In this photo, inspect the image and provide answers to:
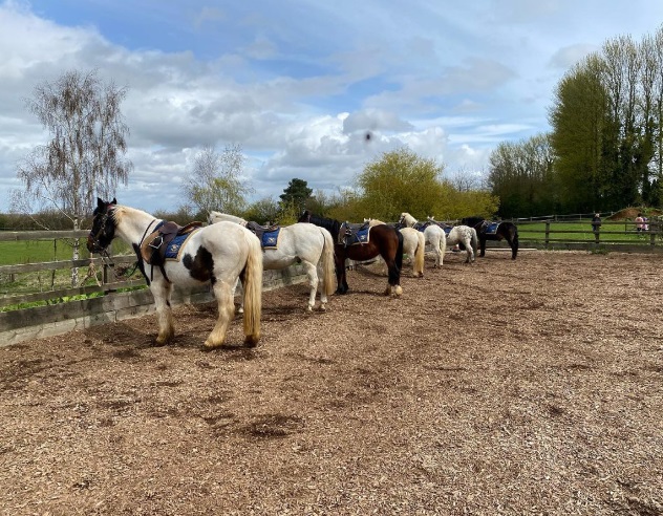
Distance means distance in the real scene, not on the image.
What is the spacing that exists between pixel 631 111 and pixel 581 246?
2166 centimetres

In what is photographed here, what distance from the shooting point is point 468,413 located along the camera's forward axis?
147 inches

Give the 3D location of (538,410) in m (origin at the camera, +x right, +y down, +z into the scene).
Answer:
(1.76, 1.30, 3.78)

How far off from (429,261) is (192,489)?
15044mm

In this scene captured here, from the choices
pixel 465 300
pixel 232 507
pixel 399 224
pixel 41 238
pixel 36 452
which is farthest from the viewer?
pixel 399 224

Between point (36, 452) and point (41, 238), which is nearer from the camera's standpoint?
point (36, 452)

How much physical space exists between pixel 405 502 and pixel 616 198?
4000 centimetres

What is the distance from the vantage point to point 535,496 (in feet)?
8.52

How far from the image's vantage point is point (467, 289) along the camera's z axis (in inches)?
409

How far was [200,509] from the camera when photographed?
2.49 metres

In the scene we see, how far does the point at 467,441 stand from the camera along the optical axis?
327 centimetres

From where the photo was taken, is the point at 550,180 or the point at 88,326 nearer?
the point at 88,326

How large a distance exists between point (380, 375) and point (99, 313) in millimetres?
4466

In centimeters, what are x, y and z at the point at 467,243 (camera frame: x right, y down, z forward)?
(480, -50, 1567)

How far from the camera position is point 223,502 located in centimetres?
255

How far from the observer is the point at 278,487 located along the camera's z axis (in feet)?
8.87

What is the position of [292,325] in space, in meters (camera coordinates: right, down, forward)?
(-0.62, 1.06, 6.97)

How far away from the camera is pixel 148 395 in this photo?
4.13 meters

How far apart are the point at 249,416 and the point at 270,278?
21.7ft

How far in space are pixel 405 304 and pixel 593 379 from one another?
443cm

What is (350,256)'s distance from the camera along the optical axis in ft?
33.2

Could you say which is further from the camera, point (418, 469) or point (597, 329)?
point (597, 329)

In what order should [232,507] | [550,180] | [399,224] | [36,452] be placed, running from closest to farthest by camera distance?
[232,507]
[36,452]
[399,224]
[550,180]
